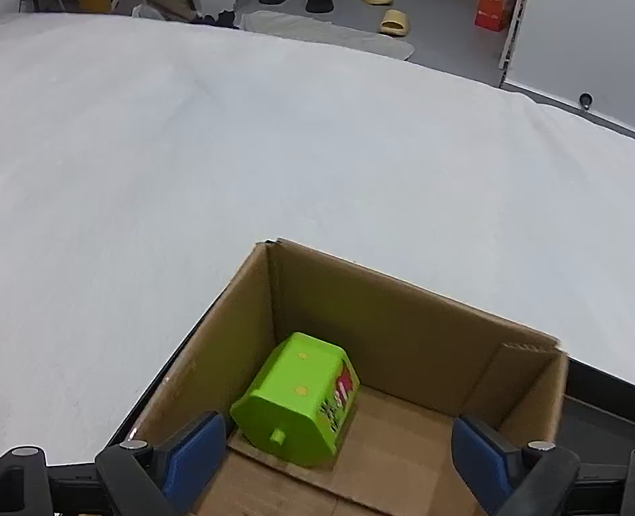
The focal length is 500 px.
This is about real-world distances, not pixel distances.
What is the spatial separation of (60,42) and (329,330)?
29.19 inches

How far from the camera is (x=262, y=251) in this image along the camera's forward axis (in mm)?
242

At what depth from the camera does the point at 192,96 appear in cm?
55.8

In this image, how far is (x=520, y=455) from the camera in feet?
0.31

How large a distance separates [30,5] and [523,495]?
1.93 meters

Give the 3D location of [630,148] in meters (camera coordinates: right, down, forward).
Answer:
(0.388, -0.146, 0.524)

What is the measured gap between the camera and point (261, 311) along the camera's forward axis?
259mm

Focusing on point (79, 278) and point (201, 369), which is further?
point (79, 278)

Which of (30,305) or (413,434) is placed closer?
(413,434)

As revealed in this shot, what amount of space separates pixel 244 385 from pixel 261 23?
1.83 metres

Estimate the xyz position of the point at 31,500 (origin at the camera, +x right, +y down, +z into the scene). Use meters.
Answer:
(-0.049, 0.039, 0.066)

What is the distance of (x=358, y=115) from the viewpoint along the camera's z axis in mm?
532

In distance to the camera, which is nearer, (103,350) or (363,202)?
(103,350)

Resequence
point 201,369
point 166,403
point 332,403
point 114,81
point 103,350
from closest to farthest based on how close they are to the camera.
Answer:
point 166,403 < point 201,369 < point 332,403 < point 103,350 < point 114,81

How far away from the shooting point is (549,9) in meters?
1.24

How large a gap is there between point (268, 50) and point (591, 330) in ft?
1.76

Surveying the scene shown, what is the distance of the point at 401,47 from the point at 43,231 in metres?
1.57

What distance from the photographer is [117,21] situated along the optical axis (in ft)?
2.46

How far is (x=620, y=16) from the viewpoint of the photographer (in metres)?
1.14

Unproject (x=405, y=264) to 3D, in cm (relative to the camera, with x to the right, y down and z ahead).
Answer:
(6.9, 0.4, 38.7)

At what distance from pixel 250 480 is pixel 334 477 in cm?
4.7

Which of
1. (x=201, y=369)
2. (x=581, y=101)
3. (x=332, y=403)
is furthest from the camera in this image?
(x=581, y=101)

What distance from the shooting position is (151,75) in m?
0.60
